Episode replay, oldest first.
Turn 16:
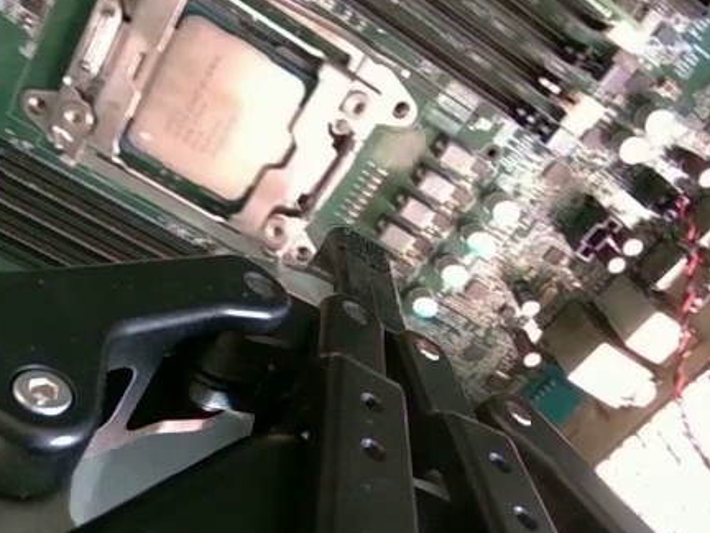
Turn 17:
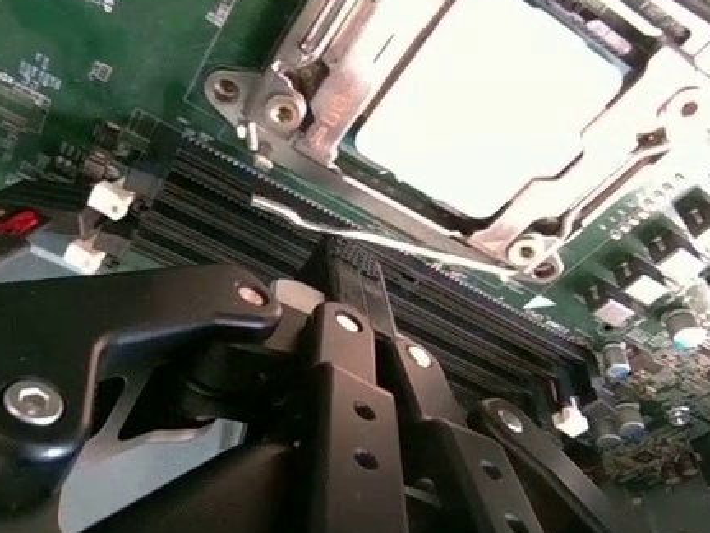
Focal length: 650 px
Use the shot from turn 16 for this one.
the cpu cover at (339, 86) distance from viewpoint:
19.0 cm
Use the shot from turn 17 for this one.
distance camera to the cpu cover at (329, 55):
13.3 cm
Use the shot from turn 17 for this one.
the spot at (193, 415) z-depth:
10.8 cm
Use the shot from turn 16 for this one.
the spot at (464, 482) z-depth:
8.9 cm
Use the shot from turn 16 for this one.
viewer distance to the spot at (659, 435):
20.9 cm
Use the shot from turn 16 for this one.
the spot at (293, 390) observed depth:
10.8 cm
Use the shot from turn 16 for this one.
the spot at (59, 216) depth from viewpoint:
20.5 cm
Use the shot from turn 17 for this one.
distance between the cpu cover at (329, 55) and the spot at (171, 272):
5.6 cm
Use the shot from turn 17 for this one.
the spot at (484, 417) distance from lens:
11.9 cm
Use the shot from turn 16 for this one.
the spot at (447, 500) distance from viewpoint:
9.1 cm
